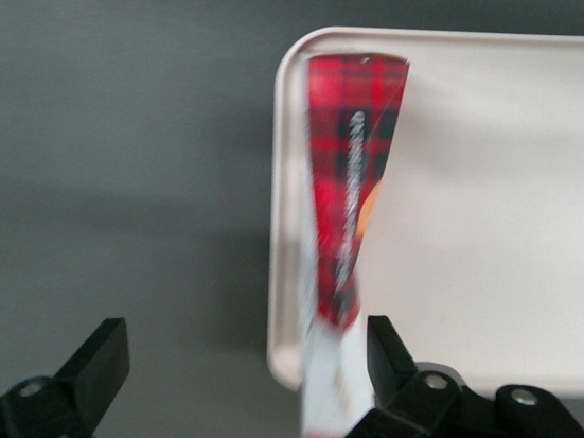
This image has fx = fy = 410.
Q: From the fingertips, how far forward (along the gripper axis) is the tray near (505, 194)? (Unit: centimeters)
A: Approximately 12.7 centimeters.
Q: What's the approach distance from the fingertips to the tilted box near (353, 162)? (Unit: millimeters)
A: 15 millimeters forward.
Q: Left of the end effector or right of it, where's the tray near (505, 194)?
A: I'd say right.
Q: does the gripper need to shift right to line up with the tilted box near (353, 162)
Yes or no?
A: yes
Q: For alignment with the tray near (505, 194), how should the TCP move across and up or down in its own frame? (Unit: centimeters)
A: Shift 17.4 centimeters right and 2.8 centimeters up.
